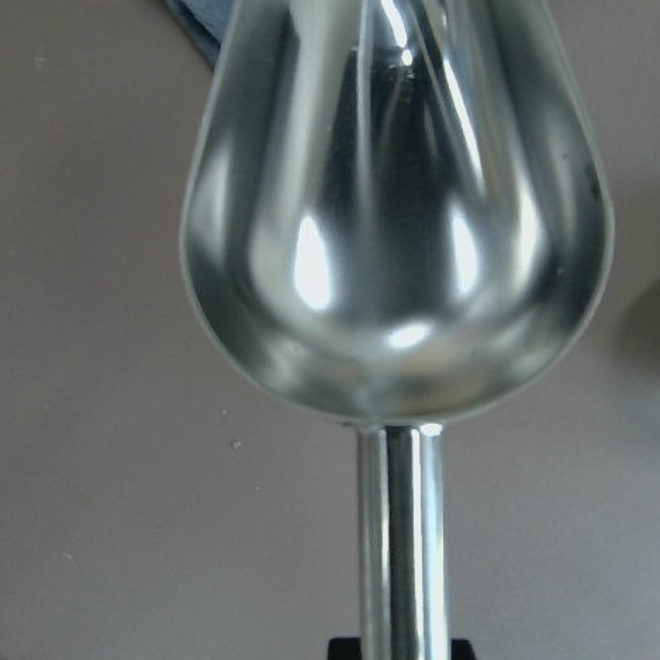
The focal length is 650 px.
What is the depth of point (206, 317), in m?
0.140
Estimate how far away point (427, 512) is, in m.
0.112
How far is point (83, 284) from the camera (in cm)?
36.7
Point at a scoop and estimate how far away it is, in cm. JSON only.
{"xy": [396, 238], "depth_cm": 12.6}
